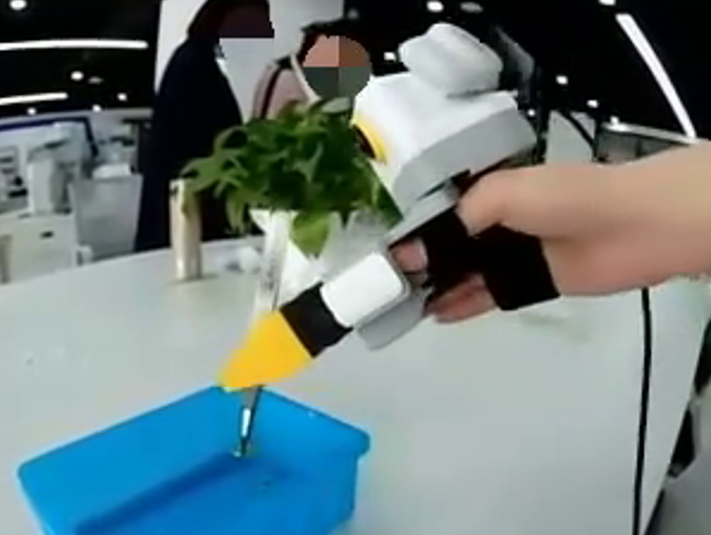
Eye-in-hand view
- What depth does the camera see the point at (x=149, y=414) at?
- 28.1 cm.
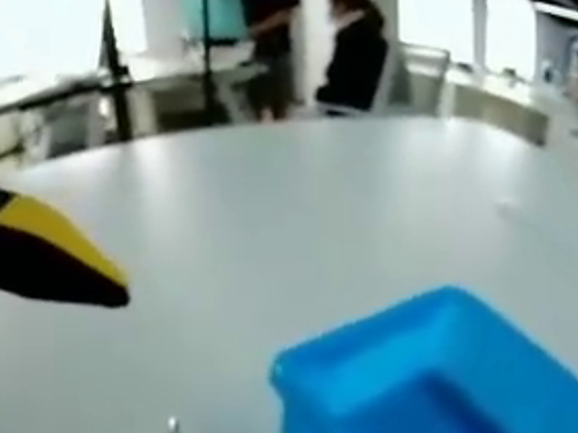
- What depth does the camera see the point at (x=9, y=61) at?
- 315.8 cm.
